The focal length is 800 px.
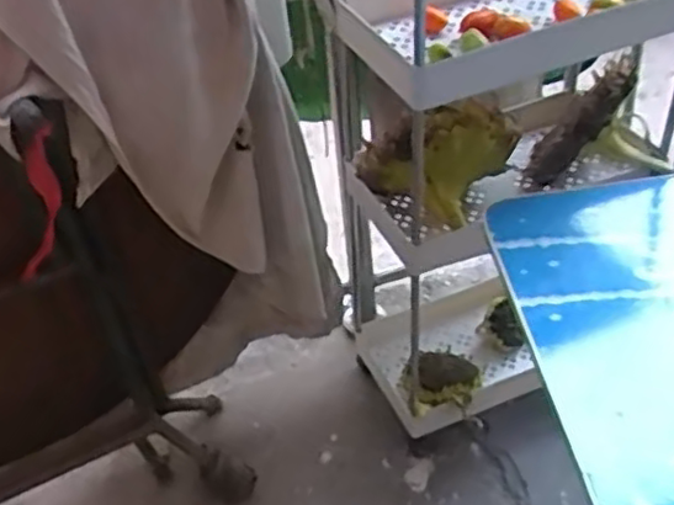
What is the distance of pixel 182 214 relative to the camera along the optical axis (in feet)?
3.194

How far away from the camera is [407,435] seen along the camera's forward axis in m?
1.240

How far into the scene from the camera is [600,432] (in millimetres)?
664

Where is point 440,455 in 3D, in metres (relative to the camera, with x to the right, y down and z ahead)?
(0.159, 0.312, 1.247)

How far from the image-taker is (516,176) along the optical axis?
1.098 metres

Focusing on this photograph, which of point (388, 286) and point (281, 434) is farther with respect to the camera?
point (388, 286)

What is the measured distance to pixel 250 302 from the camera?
118.3 cm

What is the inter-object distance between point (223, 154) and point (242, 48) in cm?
12.6

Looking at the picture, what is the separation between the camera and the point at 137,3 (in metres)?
0.788

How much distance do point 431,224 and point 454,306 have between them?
1.109ft

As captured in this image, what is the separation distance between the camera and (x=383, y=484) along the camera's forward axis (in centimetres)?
121.0

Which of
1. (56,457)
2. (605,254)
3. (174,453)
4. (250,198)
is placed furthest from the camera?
(174,453)

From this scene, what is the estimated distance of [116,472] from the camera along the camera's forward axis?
130.1cm

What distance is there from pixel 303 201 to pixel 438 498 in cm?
49.4

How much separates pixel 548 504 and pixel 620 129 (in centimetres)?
53.5

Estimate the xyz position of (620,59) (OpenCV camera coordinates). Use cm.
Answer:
(36.8, -25.1, 104.1)

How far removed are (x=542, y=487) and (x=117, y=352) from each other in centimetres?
64.7

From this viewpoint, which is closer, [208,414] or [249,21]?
[249,21]

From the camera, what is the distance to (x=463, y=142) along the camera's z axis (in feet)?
3.257

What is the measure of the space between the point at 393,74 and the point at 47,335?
612 mm

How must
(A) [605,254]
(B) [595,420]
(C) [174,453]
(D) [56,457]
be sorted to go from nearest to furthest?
1. (B) [595,420]
2. (A) [605,254]
3. (D) [56,457]
4. (C) [174,453]

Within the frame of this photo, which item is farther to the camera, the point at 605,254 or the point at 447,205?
the point at 447,205

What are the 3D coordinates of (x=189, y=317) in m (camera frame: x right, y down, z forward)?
(-0.203, 0.089, 1.089)
